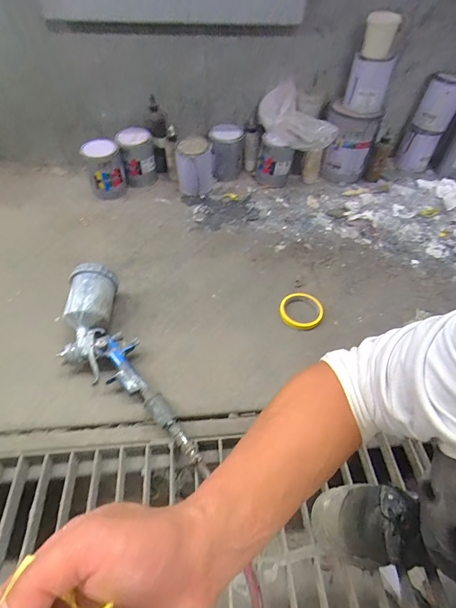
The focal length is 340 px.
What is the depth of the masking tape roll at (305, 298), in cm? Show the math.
Opposite edges: (278, 311), (324, 311)
True span ~ 10.2 cm
Span in pixels = 324 - 278 = 46 px
Depth = focal length * true span / span in pixels = 340 * 10.2 / 46 = 75.4 cm
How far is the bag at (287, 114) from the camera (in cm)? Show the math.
Opposite edges: (267, 93), (322, 150)
True span ~ 23.0 cm
Span in pixels = sqrt((322 - 267)**2 + (150 - 93)**2) = 79 px
Depth = focal length * true span / span in pixels = 340 * 23.0 / 79 = 99.0 cm
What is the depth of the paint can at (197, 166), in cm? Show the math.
Opposite edges: (192, 135), (199, 196)
True span ~ 18.4 cm
Span in pixels = sqrt((199 - 192)**2 + (196 - 135)**2) = 61 px
Depth = focal length * true span / span in pixels = 340 * 18.4 / 61 = 102.6 cm
